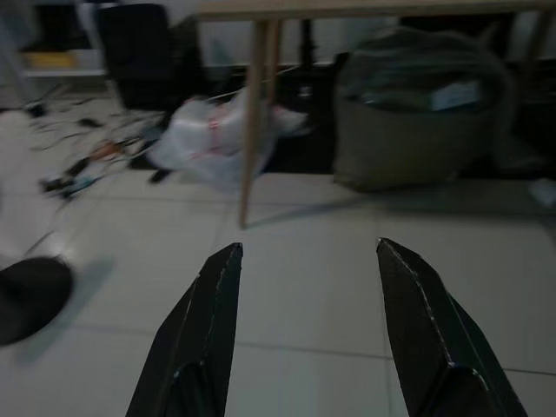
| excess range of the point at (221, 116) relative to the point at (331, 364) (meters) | 0.460 |
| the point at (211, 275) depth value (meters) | 0.088 |
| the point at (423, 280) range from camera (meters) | 0.085 |
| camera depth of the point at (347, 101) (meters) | 1.134 |
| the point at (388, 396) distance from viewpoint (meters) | 0.827 |
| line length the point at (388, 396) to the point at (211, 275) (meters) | 0.897 |
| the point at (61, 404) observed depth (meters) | 0.854 |
